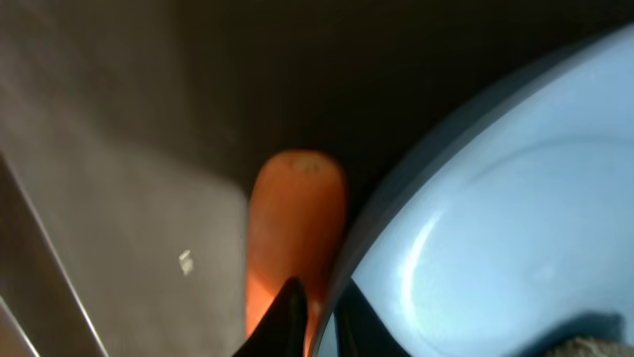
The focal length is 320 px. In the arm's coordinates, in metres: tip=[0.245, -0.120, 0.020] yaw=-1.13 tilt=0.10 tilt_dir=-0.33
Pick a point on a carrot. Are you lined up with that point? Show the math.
Carrot: pixel (298, 196)
Where the gripper would land: (316, 292)
Error right in the picture ≈ -0.004 m
Error up in the picture ≈ 0.026 m
Picture right, in the arm's axes = (cos(yaw), sin(yaw)) = (cos(-1.13), sin(-1.13)) = (0.427, -0.904)
Picture up, in the arm's axes = (-sin(yaw), cos(yaw)) = (0.904, 0.427)
Move = error right · picture right + error up · picture up = -0.004 · (0.427, -0.904) + 0.026 · (0.904, 0.427) = (0.022, 0.015) m
Goal = tip + move = (0.245, -0.120) + (0.022, 0.015) = (0.267, -0.105) m
Distance to move = √(0.022² + 0.015²) = 0.027 m
Lined up (within 0.02 m)? 0.027 ≥ 0.02, so no
